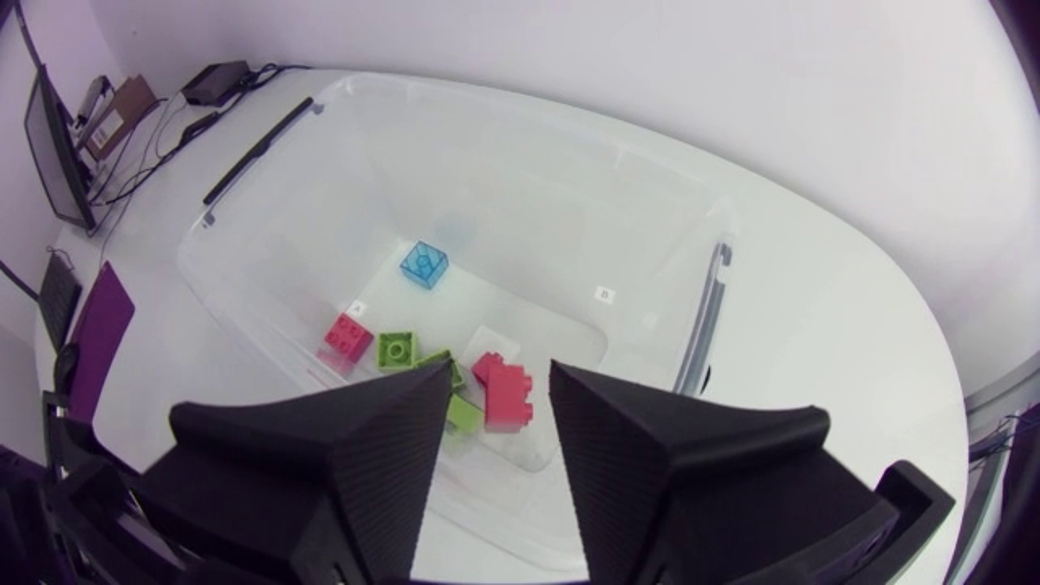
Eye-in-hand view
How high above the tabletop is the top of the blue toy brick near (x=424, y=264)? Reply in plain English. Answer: It reaches 25 mm.
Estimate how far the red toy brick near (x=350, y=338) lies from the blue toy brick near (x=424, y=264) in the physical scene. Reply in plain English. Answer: 96 mm or so.
